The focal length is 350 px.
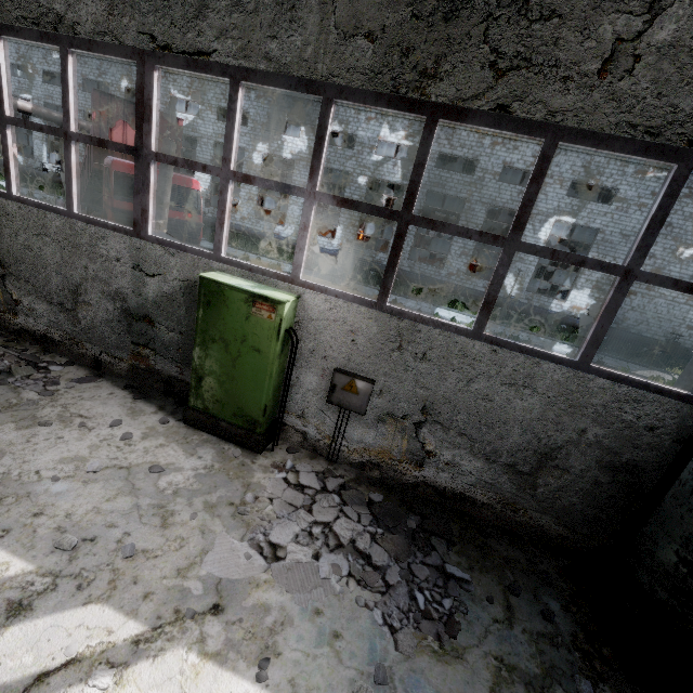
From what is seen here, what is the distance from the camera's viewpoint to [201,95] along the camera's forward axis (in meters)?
27.9

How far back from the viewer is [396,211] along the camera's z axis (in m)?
4.38

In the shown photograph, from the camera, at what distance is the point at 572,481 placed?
4707 millimetres

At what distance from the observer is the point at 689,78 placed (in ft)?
10.9

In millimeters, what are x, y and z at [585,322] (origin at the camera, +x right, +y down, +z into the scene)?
(14643, -1494, 21250)

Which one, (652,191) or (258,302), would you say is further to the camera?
(652,191)

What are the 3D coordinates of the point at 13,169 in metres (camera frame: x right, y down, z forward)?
(-5.61, -2.98, 5.84)

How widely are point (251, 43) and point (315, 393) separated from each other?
15.2ft

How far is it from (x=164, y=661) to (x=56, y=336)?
6.10 m

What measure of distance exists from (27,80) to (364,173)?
3290 centimetres

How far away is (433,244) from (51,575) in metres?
64.2

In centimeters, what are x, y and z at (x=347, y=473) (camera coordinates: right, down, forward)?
(1, 200, 545)

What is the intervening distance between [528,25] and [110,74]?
39192 mm

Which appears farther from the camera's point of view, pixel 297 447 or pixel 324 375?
pixel 297 447

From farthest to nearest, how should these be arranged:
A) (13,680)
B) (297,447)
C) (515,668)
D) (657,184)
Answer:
(657,184) > (297,447) > (515,668) > (13,680)

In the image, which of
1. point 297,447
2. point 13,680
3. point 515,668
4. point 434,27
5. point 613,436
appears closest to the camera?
point 13,680

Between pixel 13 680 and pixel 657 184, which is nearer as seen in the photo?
pixel 13 680

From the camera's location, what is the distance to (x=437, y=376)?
15.7 feet

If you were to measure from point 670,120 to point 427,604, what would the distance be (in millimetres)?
5594

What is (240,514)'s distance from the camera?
431cm

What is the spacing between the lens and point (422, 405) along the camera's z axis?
4.98 meters

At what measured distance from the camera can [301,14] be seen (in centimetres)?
402

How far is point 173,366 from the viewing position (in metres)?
6.00
